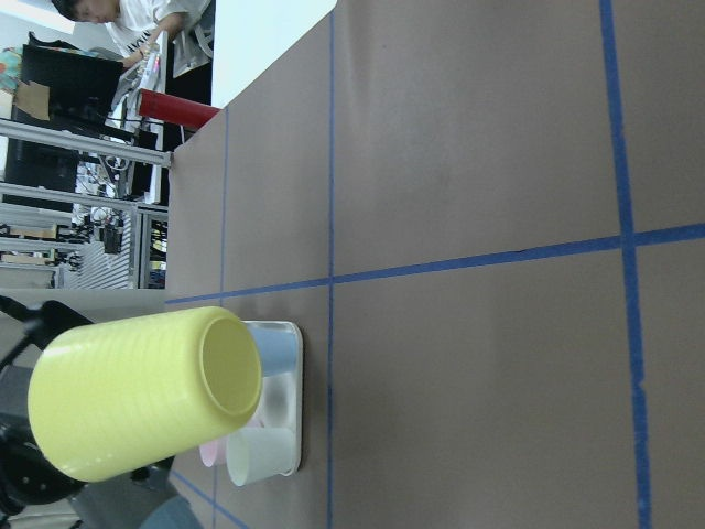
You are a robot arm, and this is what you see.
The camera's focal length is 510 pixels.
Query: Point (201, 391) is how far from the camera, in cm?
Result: 25.4
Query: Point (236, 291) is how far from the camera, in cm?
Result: 96.1
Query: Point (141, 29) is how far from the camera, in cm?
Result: 232.1
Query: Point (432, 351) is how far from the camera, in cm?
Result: 52.9
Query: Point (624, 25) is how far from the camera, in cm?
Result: 38.8
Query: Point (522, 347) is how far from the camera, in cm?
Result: 44.0
